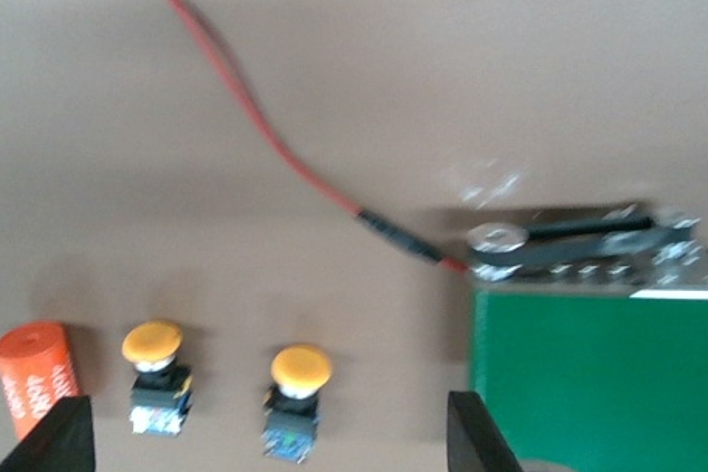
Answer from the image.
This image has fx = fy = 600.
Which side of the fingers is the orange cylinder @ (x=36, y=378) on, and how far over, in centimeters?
About 18 cm to the left, I think.

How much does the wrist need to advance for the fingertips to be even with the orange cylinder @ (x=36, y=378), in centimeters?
Approximately 24 cm.

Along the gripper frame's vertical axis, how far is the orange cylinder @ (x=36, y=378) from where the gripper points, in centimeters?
You'd move 10 cm down.

